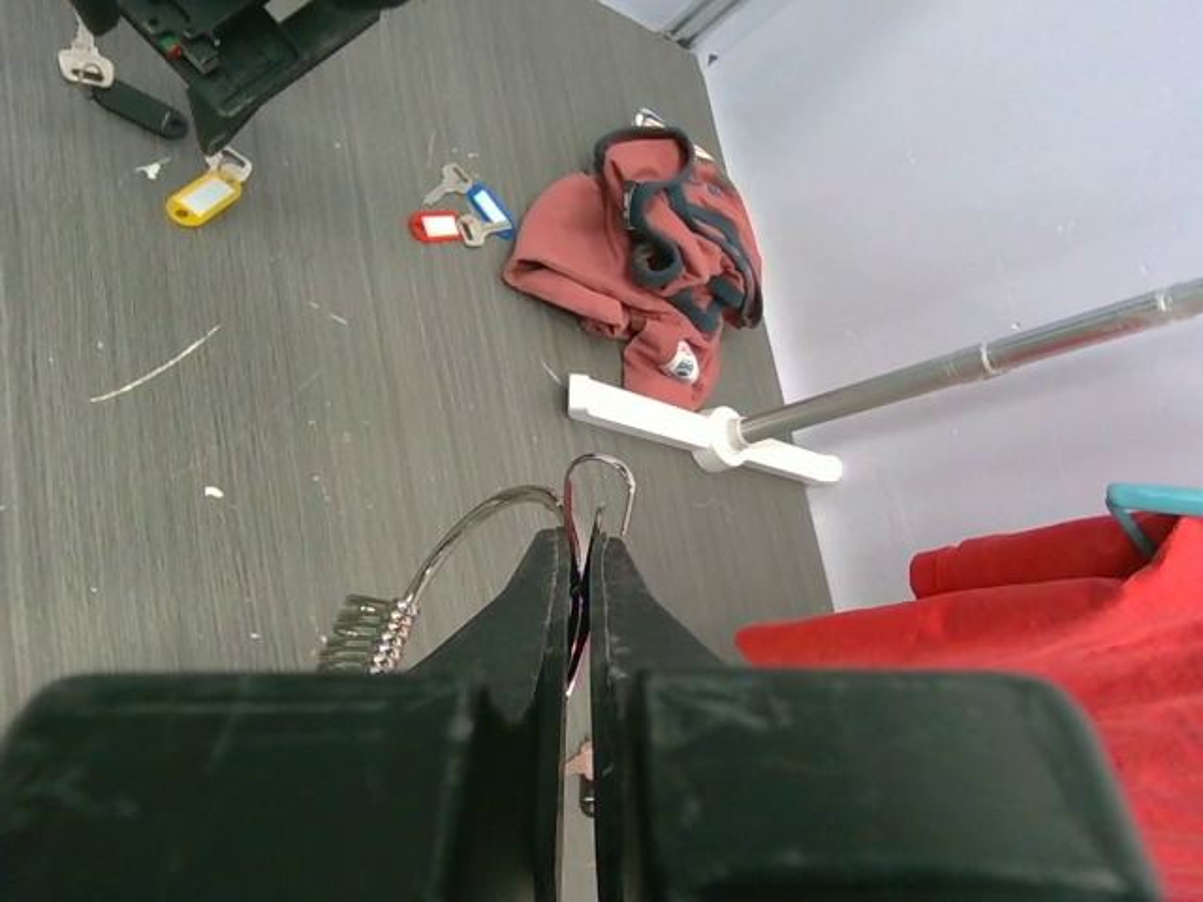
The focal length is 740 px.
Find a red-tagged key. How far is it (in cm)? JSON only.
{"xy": [433, 226], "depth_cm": 53.7}
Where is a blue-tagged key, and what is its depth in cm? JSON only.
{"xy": [482, 198], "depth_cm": 57.7}
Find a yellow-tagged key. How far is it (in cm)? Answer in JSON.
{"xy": [198, 202], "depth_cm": 42.1}
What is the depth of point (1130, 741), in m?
0.361
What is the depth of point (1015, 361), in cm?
49.3
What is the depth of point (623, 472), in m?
0.591
